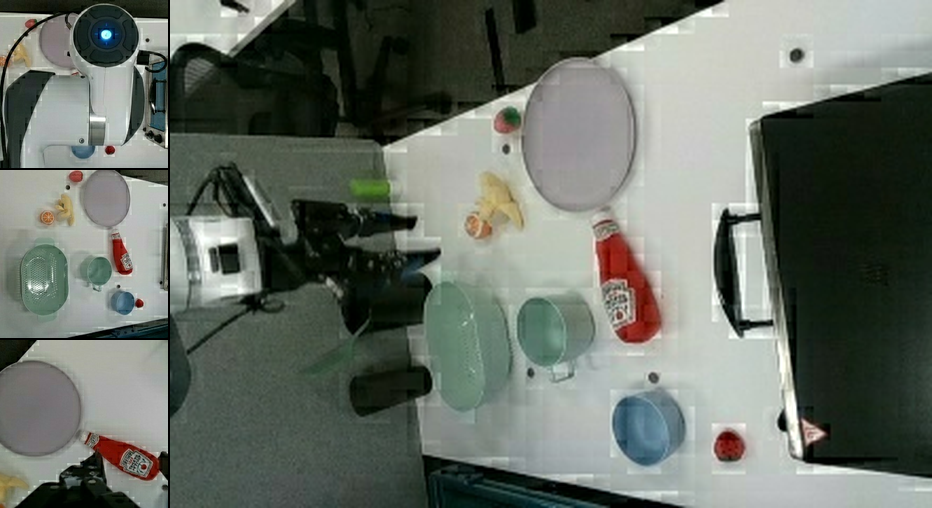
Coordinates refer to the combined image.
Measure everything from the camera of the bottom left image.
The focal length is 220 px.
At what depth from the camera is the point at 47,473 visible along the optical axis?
575mm

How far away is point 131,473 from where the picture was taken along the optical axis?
0.53 metres

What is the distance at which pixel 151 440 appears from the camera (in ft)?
1.89

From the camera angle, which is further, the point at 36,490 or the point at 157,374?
the point at 157,374

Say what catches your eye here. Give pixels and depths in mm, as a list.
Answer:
- small red plastic Ketchup bottle [123, 456]: 531 mm

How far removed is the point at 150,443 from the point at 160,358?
229mm

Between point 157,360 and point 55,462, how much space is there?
1.267 feet

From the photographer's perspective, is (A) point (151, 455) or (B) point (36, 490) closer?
(B) point (36, 490)

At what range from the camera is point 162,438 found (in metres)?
0.57

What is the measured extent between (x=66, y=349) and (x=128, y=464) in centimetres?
34.1

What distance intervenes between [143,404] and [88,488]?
50.6cm

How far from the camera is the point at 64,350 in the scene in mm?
576

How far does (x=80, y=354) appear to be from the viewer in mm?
576

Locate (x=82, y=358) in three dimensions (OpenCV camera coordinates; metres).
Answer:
(-0.005, -0.175, 0.576)

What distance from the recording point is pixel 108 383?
576mm

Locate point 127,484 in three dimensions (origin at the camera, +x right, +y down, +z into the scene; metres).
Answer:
(0.117, 0.161, 0.575)

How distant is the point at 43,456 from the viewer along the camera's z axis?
574 millimetres
